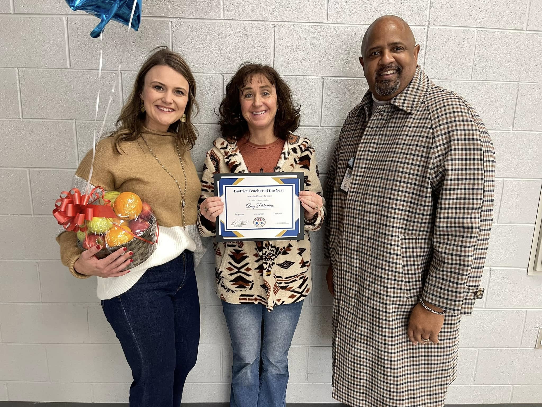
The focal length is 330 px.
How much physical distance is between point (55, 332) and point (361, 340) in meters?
1.57

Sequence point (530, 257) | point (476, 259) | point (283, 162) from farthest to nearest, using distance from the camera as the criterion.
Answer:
point (530, 257)
point (283, 162)
point (476, 259)

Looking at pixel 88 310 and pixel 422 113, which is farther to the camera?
pixel 88 310

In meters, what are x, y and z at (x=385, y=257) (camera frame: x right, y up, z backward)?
(0.42, -0.20, -1.22)

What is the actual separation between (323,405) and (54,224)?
1.73m

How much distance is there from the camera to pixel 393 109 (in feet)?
4.09

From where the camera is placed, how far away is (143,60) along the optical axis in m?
1.52

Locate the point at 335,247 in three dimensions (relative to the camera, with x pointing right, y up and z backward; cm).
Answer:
(29, -20, -148)

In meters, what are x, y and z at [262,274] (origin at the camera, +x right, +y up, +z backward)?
(-0.03, -0.29, -1.36)

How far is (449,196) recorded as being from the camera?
110cm

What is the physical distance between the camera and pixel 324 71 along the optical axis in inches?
60.6

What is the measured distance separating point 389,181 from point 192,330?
101 cm

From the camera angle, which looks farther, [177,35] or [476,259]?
[177,35]

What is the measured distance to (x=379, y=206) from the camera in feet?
4.04

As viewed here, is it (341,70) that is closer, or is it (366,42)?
(366,42)

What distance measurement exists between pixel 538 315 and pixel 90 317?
2378mm

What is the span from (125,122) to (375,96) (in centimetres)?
99

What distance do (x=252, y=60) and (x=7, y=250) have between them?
153 cm

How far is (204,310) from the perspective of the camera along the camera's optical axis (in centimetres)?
175

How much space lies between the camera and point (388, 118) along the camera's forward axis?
1255 millimetres

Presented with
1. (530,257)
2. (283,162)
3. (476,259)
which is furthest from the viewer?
(530,257)

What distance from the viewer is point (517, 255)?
5.58 feet

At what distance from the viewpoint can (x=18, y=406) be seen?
183 cm
